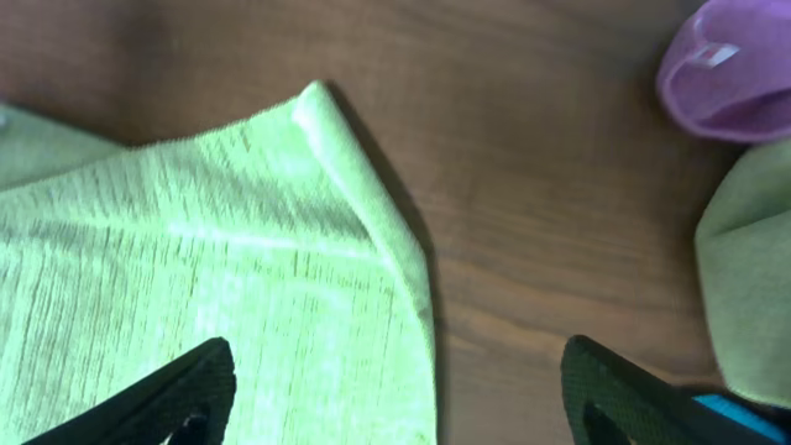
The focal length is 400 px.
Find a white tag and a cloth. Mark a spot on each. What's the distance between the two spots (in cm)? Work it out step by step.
White tag: at (714, 53), depth ≈ 24.6 cm
Cloth: at (226, 234), depth ≈ 25.1 cm
Difference across the image ≈ 32.3 cm
Depth difference = 25.1 - 24.6 = 0.5 cm
Straight-line distance = sqrt(difference across the image^2 + depth difference^2) = sqrt(32.3^2 + 0.5^2) = 32.3 cm
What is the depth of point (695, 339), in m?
0.25
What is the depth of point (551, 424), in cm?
24.4
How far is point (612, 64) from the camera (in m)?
0.27
